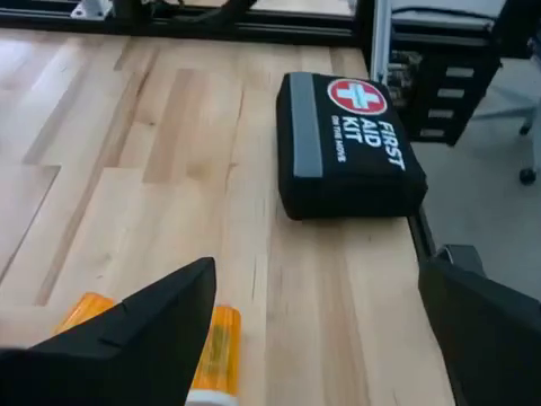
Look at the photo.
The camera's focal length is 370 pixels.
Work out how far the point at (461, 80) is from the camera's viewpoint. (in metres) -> 0.615m.
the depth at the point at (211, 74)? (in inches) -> 19.9in.
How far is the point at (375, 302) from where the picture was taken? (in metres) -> 0.298m.
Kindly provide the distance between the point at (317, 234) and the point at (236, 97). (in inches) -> 9.1in.
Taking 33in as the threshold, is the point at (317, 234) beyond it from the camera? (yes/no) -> No.
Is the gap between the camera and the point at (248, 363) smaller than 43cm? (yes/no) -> Yes.
